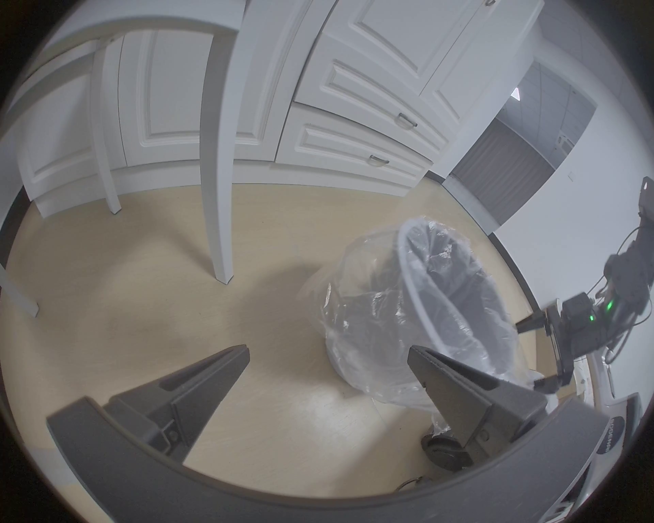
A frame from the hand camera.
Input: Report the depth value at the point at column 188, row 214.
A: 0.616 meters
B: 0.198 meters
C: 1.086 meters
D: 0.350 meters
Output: D
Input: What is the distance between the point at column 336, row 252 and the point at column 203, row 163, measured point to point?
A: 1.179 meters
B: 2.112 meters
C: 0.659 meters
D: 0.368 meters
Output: D
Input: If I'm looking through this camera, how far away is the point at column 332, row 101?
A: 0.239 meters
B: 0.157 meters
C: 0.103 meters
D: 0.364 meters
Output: D
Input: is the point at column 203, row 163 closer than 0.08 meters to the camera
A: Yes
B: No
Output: B
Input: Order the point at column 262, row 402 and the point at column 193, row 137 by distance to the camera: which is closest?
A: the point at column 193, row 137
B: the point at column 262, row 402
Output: B
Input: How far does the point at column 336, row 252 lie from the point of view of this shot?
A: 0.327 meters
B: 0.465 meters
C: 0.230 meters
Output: B
